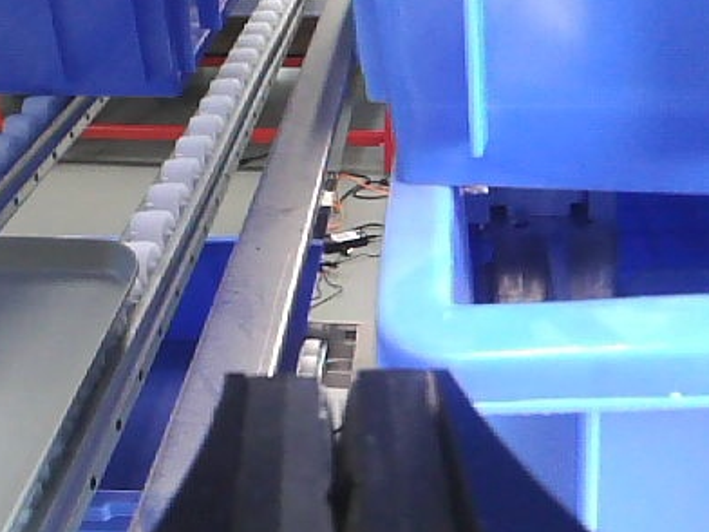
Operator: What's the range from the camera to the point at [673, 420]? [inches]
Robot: approx. 8.2 in
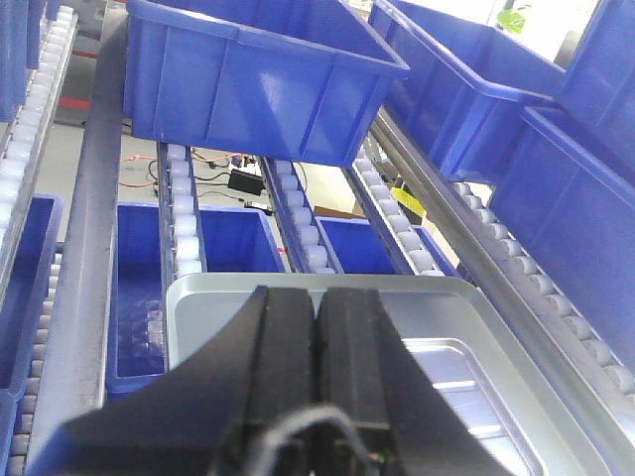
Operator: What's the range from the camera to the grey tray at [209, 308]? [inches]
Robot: approx. 15.9 in
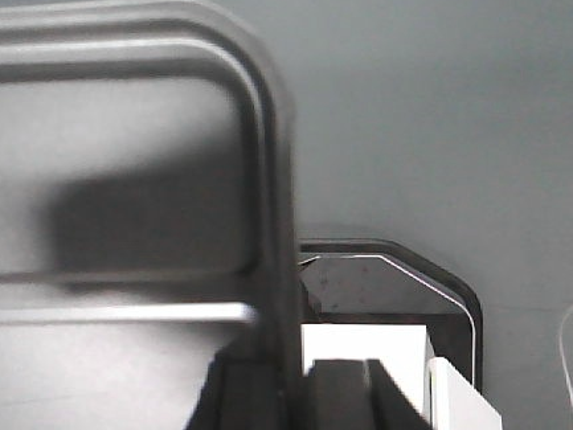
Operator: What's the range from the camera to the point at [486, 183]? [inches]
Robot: approx. 35.9 in
